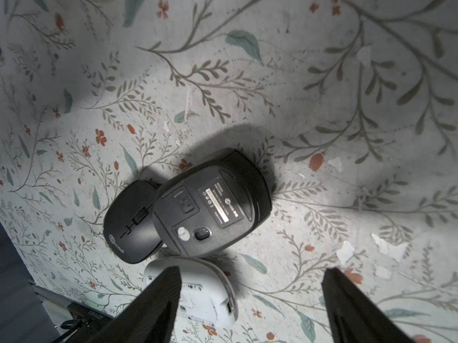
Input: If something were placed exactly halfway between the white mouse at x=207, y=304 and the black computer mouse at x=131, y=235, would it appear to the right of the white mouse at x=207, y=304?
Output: No.
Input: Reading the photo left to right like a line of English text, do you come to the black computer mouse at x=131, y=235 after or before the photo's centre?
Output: Before.
